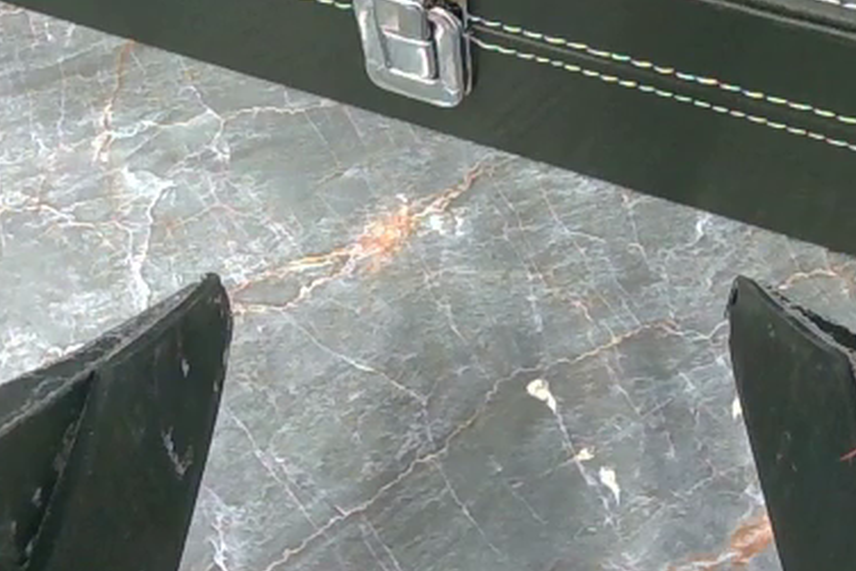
Along the tool's pointing axis, how far past the tip is the black box at pixel (517, 67)? (Unit: cm) -> around 7.2 centimetres
How far is the black box at pixel (517, 67) laterally from where the fingertips are? (Unit: cm) -> right: 0.9 centimetres
